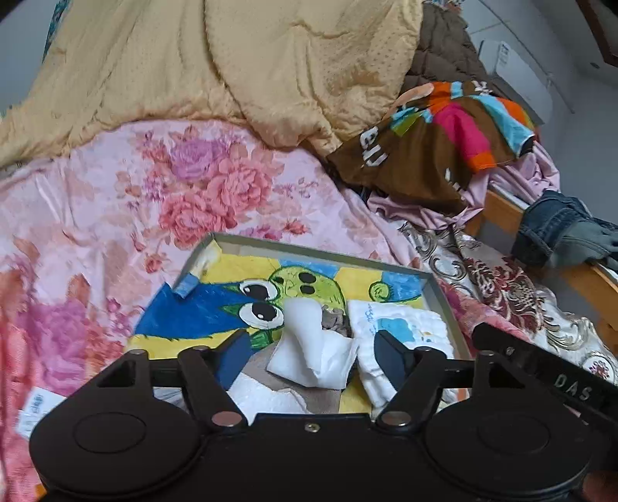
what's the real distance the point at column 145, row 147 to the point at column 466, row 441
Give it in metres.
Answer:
around 0.659 m
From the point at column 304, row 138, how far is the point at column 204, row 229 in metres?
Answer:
around 0.328 m
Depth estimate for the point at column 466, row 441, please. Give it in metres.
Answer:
around 0.047 m
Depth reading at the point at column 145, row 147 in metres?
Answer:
around 0.497 m
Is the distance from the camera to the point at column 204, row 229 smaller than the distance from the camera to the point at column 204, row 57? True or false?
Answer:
true
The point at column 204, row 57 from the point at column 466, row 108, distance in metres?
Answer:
around 0.689 m
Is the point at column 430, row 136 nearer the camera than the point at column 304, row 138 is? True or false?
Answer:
true
